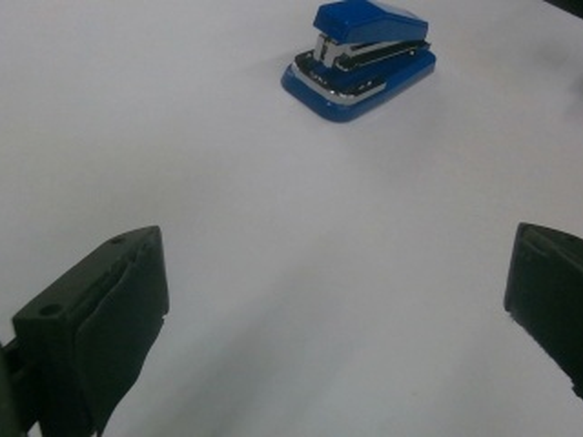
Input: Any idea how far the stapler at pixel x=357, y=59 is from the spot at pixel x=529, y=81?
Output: approximately 195 mm
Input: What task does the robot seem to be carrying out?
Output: The robot seems to be approaching a blue stapler, perhaps to pick it up.
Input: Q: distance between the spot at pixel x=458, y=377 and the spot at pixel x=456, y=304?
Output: approximately 35 mm
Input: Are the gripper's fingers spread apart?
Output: Yes, they're apart
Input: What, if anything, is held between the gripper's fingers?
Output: Nothing, it's empty
